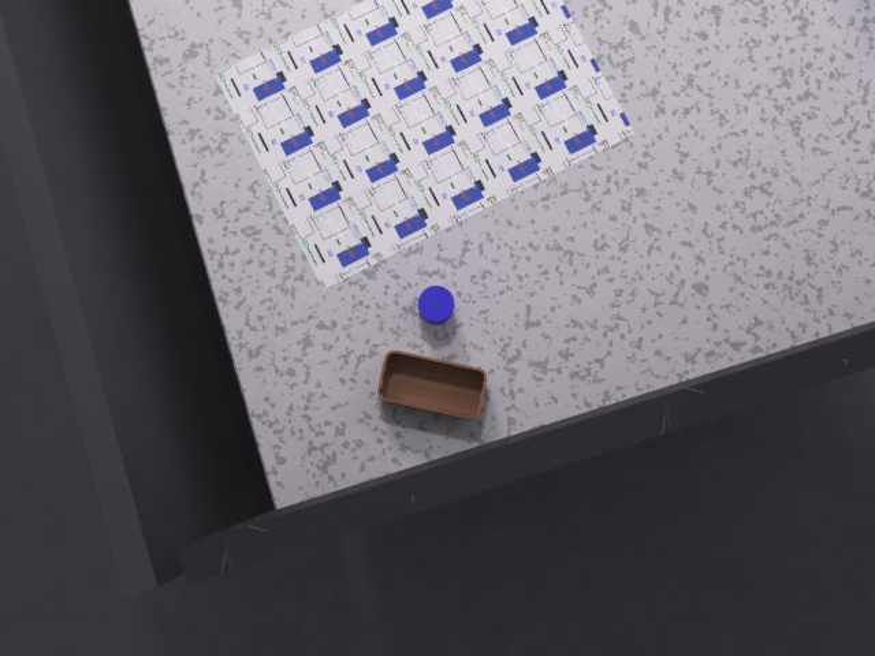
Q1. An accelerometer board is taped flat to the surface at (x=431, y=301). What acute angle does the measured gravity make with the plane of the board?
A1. 90°

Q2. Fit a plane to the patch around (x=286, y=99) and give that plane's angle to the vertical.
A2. 90°

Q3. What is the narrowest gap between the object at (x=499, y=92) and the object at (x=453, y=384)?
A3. 7 centimetres

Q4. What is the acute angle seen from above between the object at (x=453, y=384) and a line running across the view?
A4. 12°

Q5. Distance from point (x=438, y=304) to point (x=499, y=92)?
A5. 19 centimetres

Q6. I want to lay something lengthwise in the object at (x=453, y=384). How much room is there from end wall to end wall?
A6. 8 centimetres

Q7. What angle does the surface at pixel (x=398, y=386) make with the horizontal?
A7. 0°

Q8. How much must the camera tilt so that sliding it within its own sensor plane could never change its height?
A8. 7°

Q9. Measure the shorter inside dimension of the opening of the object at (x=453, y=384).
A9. 4 centimetres

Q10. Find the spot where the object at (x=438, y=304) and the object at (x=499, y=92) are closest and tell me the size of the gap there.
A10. 4 centimetres

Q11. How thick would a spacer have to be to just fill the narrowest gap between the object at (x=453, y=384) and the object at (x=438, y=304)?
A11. 3 centimetres

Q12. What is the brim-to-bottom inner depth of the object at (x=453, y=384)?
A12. 2 centimetres

